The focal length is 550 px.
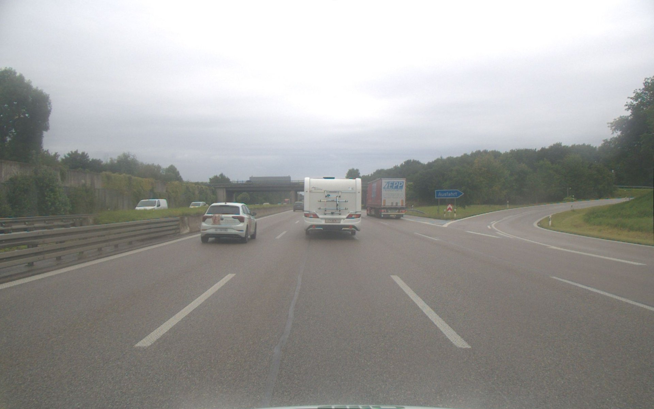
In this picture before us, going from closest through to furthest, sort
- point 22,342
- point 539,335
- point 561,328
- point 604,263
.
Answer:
1. point 22,342
2. point 539,335
3. point 561,328
4. point 604,263

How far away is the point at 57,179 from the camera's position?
68385mm

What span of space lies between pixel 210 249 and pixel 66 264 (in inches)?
209

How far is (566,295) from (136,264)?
9639 millimetres

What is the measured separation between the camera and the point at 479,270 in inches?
510

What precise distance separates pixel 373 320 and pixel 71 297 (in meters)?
4.94

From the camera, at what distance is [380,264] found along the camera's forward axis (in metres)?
14.0

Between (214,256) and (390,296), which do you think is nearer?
(390,296)

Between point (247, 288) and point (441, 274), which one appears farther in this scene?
point (441, 274)

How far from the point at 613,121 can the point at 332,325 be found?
219ft

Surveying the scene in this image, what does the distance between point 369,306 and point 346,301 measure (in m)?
0.41

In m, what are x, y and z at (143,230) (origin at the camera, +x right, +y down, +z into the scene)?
(-7.14, 1.06, 20.80)

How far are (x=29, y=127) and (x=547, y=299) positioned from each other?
230ft

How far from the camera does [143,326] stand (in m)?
6.77

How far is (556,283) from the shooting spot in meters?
11.0

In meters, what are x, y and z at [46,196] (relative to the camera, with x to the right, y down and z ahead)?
(-33.19, -0.54, 63.78)

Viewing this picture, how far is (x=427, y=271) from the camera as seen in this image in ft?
41.7

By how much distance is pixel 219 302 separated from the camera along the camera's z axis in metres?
8.48

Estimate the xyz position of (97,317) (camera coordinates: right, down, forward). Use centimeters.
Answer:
(-308, 146, 724)

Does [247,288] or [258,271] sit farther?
[258,271]

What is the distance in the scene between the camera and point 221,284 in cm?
1028

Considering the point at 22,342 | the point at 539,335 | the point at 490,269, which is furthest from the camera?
the point at 490,269

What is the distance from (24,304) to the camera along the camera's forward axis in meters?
8.07
